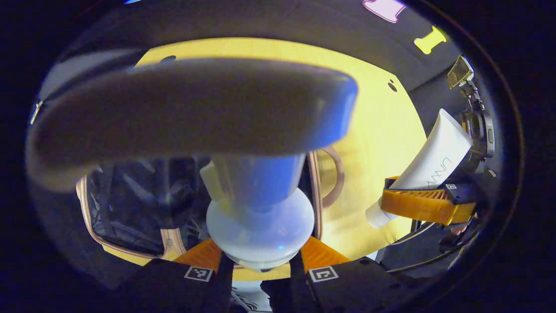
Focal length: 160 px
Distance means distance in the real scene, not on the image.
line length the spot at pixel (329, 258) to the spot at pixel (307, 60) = 51 cm.
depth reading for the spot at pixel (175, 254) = 16 cm.
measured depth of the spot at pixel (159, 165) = 20 cm.
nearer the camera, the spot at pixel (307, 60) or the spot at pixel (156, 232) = The spot at pixel (156, 232).
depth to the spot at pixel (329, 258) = 7 cm.
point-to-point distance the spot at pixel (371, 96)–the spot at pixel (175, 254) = 66 cm.
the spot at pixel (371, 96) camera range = 42 cm.
